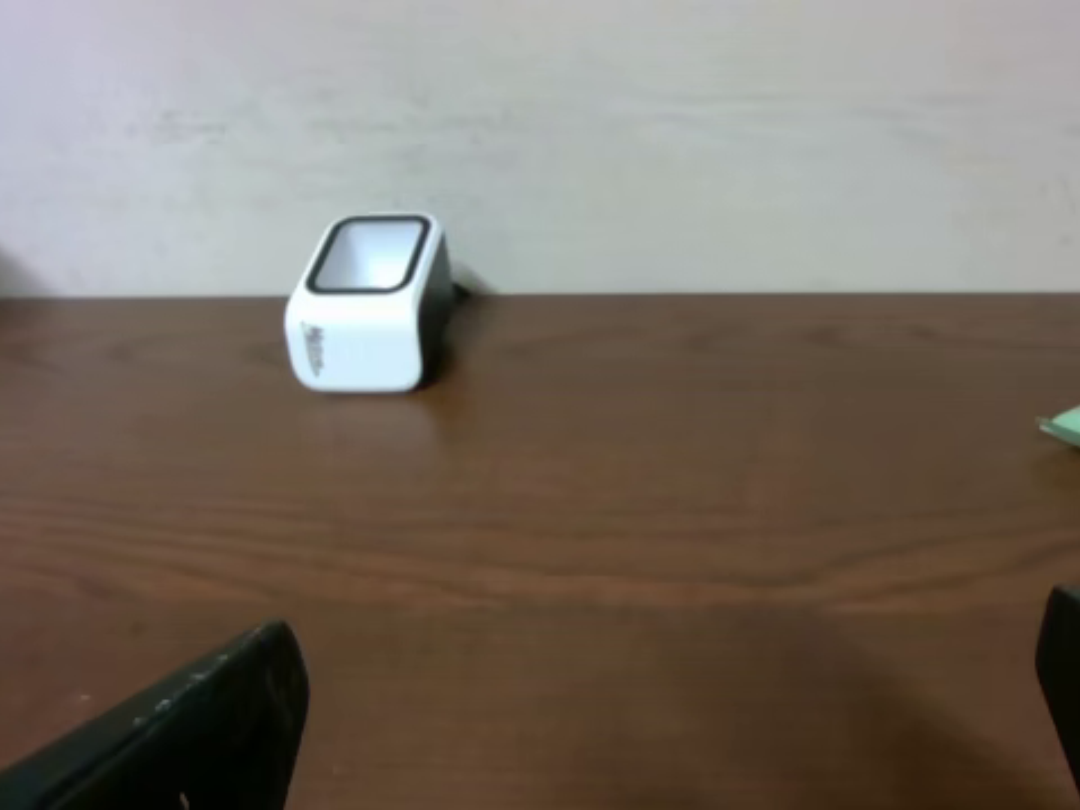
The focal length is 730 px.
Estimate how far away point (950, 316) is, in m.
0.564
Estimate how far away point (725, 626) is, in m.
0.309
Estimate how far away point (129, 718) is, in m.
0.069
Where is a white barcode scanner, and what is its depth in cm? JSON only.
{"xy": [374, 295], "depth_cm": 45.0}
